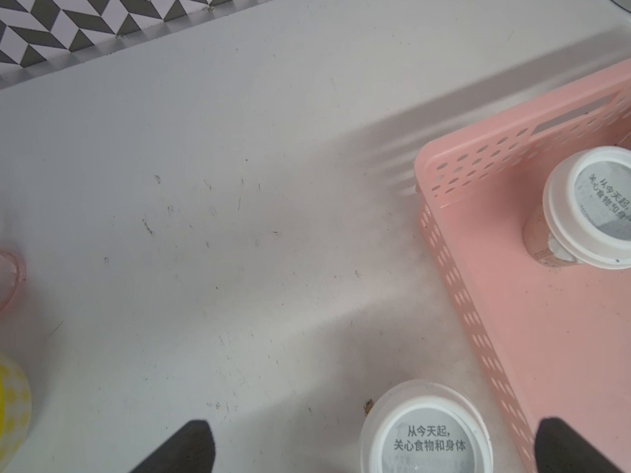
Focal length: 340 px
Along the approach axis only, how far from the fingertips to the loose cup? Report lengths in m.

0.047m.

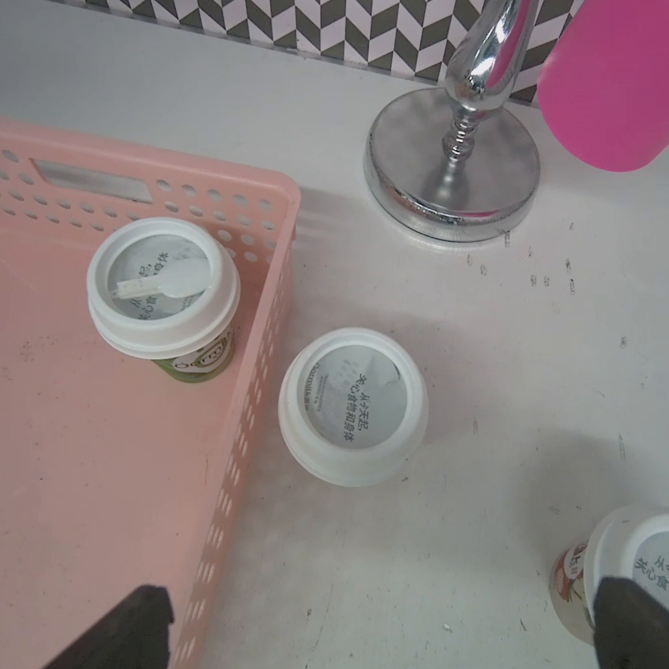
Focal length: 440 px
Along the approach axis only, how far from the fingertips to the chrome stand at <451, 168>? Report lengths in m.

0.317m.

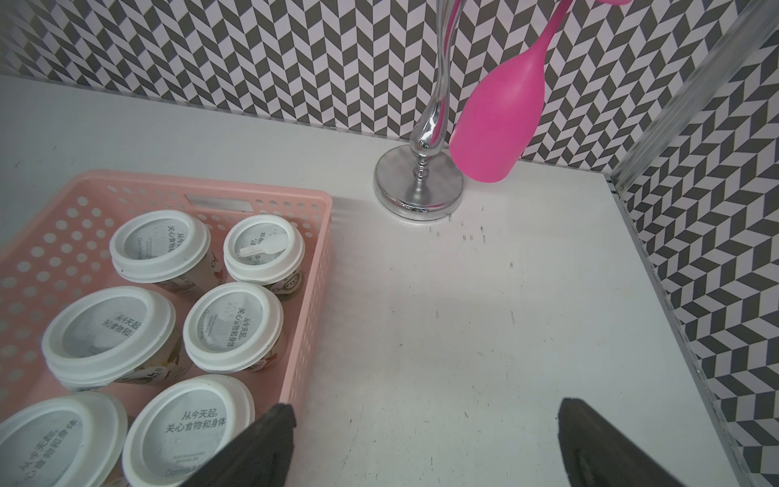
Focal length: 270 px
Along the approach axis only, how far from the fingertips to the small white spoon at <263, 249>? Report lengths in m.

0.181m.

